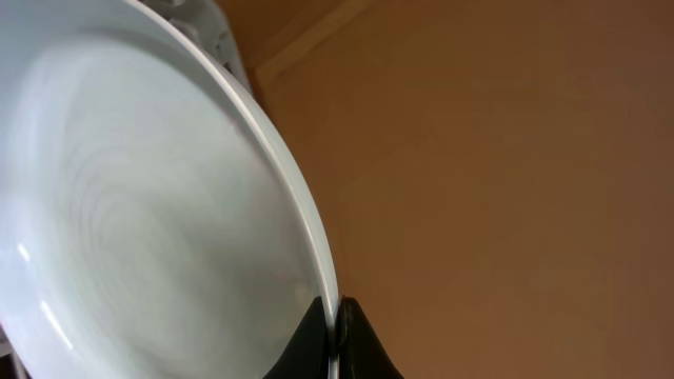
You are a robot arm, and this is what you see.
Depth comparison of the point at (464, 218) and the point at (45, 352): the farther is the point at (464, 218).
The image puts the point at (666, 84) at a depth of 31 centimeters.
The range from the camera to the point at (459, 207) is 41 centimeters.
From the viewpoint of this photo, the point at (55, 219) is 16 centimeters away.
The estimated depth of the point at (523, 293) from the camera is 38 centimeters.
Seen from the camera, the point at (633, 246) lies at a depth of 33 centimeters.
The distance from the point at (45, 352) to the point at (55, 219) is 7 centimeters.
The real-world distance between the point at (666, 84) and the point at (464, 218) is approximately 22 centimeters.
